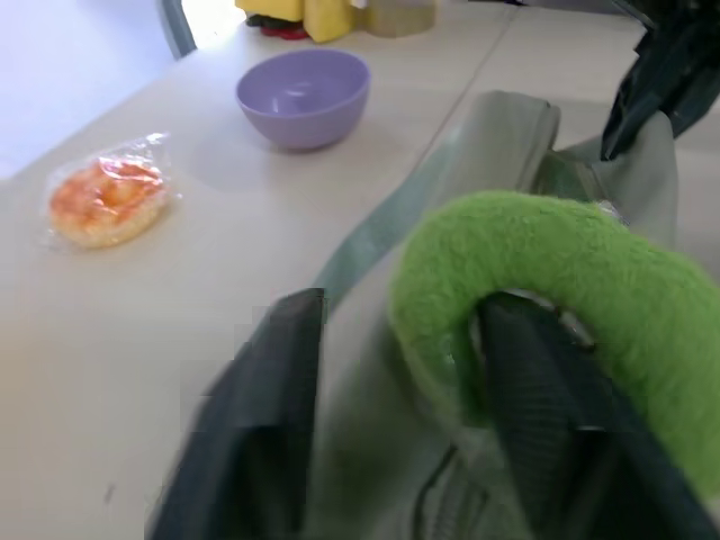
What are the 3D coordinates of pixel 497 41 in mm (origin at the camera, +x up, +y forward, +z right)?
(306, 581, 183)

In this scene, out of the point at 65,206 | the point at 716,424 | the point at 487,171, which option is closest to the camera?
the point at 716,424

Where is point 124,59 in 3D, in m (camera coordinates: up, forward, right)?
(0.396, 0.815, -0.435)

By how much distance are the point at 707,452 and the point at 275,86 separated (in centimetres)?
47.5

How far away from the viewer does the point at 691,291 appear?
77mm

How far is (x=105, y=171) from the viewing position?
0.389m

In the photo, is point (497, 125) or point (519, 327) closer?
point (519, 327)

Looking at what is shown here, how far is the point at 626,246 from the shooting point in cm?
8.3

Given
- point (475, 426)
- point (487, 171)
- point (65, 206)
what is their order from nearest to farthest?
point (475, 426)
point (487, 171)
point (65, 206)

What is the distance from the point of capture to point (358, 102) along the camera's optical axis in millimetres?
416

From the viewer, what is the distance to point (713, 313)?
75 mm

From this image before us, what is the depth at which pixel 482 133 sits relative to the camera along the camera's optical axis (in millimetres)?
180

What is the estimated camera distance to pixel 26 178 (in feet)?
1.518

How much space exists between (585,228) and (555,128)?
12.8 centimetres

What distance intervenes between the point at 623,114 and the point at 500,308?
0.507 feet

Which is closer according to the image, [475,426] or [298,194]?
[475,426]

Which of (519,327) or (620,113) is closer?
(519,327)

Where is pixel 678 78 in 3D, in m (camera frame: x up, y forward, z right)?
(0.082, 0.184, 0.134)

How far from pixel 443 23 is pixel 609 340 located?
2.194ft

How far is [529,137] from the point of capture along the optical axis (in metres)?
0.183

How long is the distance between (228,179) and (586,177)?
1.086 ft

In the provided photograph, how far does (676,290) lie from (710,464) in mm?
29

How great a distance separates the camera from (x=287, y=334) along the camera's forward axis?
0.084 meters
